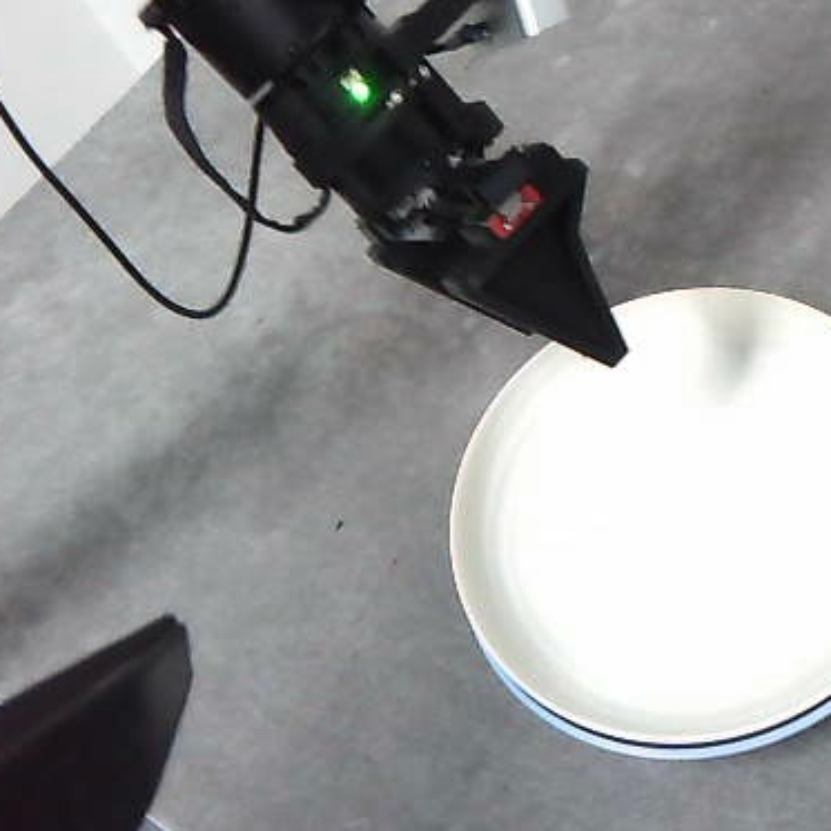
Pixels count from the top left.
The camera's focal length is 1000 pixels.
For the fingers to line up with the white plate at pixel (696,529), the hand should shift 5.9 centimeters right.
